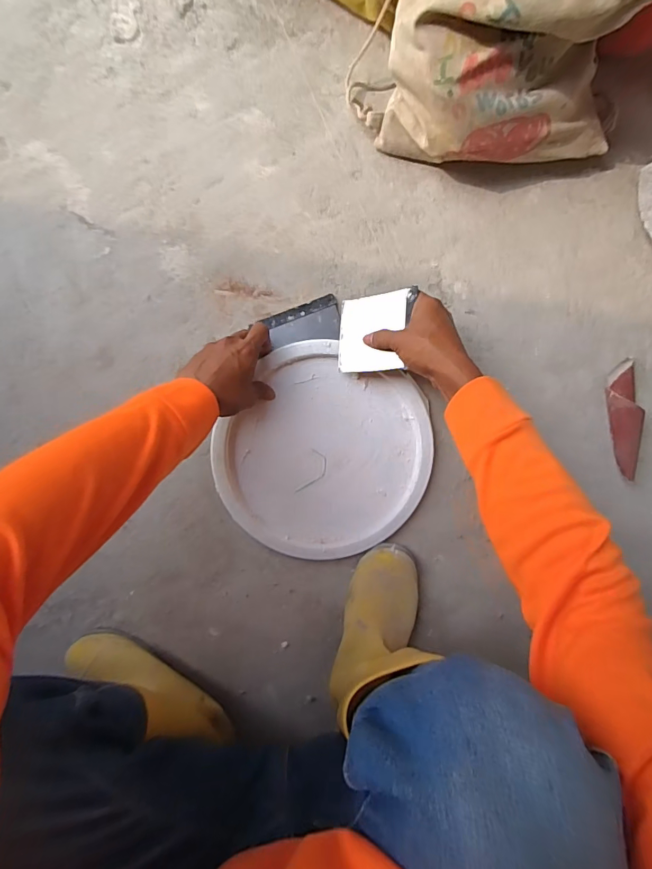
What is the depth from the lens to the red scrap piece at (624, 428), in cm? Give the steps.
Edge pixels: (617, 366), (633, 481)
Real span across the view: about 16.7 cm
Span in the image = sqrt((633 - 617)^2 + (481 - 366)^2) = 116 px
Focal length: about 420 px
Depth = focal length * real span / span in the image = 420 * 16.7 / 116 = 60.5 cm
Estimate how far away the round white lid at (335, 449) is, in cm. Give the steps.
Edge pixels: (209, 449), (434, 449)
Real span across the view: about 31.1 cm
Span in the image = 434 - 209 = 225 px
Depth = focal length * real span / span in the image = 420 * 31.1 / 225 = 58.1 cm
